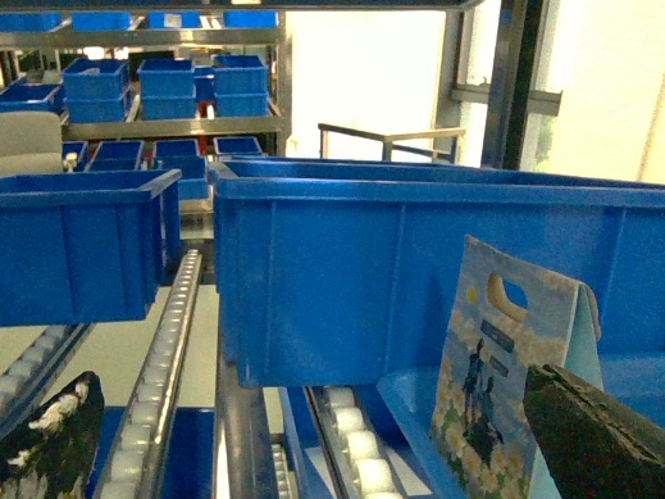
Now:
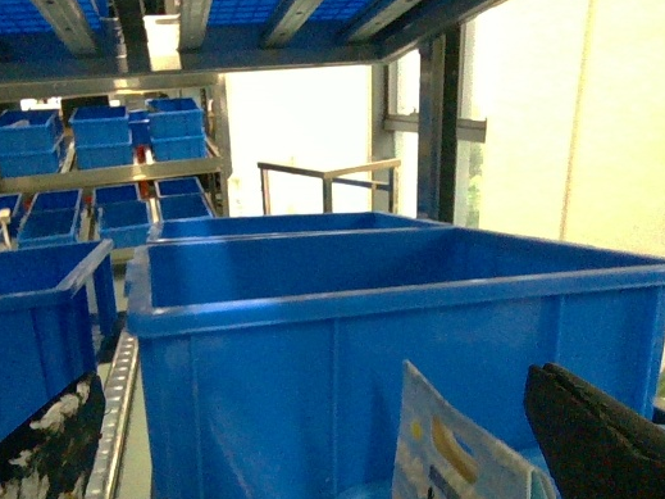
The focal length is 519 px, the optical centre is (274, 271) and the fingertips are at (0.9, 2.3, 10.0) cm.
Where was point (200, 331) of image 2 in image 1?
[280, 199]
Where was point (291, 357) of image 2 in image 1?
[359, 236]
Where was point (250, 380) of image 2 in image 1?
[320, 253]
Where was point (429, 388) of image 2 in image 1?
[489, 248]
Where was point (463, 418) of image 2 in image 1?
[518, 263]
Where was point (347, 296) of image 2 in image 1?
[415, 184]
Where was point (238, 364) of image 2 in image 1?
[312, 236]
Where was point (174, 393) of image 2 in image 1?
[252, 256]
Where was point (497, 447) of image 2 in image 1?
[549, 276]
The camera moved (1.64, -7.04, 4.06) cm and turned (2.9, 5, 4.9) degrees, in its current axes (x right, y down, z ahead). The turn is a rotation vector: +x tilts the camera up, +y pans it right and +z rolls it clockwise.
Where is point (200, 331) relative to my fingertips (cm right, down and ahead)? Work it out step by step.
Same point in image 1: (280, 199)
Lens distortion: small
With the camera's turn undone = (280, 199) rotated by (-2.9, -5, -4.9) degrees = (230, 227)
Parallax in y = 227 - 331 = -104 px
Pixels from centre = 227 - 271 = -44 px
Depth = (focal length × move down - pixels from centre × move ahead) / parallax = (519 × (-7.04) - (-44) × 4.06) / (-104) = (-3653.76 - (-178.64)) / (-104) = -3475.12 / (-104) = 33.4 cm
Right of the camera = (x - centre x) × depth / focal length = (200 - 274) × 33.4 / 519 = -4.8 cm
Down from the camera = (y - centre y) × depth / focal length = (331 - 271) × 33.4 / 519 = 3.9 cm
From the fingertips = (right, down, depth) - fingertips = (-4.8, 3.9, 33.4) - (0.9, 2.3, 10.0) = (-5.7, 1.6, 23.4) cm
Is that point where the fingertips would close? no
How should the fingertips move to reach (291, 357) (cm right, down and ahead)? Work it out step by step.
Same point in image 1: (359, 236)
Lens distortion: small
With the camera's turn undone = (359, 236) rotated by (-2.9, -5, -4.9) degrees = (311, 257)
Parallax in y = 257 - 357 = -100 px
Pixels from centre = 257 - 271 = -14 px
Depth = (focal length × move down - pixels from centre × move ahead) / parallax = (519 × (-7.04) - (-14) × 4.06) / (-100) = (-3653.76 - (-56.84)) / (-100) = -3596.92 / (-100) = 36.0 cm
Right of the camera = (x - centre x) × depth / focal length = (291 - 274) × 36.0 / 519 = 1.2 cm
Down from the camera = (y - centre y) × depth / focal length = (357 - 271) × 36.0 / 519 = 6.0 cm
From the fingertips = (right, down, depth) - fingertips = (1.2, 6.0, 36.0) - (0.9, 2.3, 10.0) = (0.3, 3.7, 26.0) cm
Is that point where the fingertips would close? no
